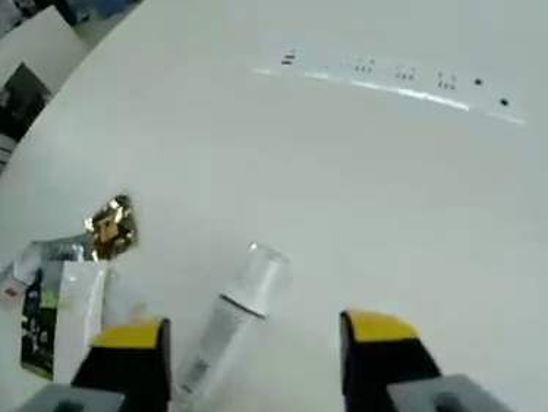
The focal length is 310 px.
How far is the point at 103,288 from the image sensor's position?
0.780ft

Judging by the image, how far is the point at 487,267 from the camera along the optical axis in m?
0.167

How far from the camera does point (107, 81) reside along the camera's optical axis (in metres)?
0.405

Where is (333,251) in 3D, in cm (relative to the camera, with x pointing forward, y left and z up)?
(20.4, -4.0, -3.1)

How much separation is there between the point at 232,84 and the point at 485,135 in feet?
0.835

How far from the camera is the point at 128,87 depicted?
0.374 metres

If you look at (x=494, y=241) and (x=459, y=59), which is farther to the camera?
(x=459, y=59)

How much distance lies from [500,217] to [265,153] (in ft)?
0.639

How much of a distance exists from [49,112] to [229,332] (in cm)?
53.1

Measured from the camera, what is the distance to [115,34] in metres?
0.503

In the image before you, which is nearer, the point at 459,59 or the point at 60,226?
the point at 459,59

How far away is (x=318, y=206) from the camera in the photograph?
0.727 feet

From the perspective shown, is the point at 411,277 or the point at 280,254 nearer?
the point at 411,277

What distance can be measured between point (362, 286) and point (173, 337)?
0.139 meters

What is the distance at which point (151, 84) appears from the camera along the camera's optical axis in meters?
0.357

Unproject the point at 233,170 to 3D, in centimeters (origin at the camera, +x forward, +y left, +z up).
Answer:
(25.6, 3.4, 3.0)

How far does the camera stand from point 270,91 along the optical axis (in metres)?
0.287

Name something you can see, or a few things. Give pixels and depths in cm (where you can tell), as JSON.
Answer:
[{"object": "white tube", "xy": [219, 348], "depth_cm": 17.1}, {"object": "gold packet", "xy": [109, 222], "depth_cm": 26.9}, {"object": "clear bottle", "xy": [230, 320]}, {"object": "silver tube", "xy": [21, 267], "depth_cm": 24.5}, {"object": "sachet", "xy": [38, 330], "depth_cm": 23.4}]
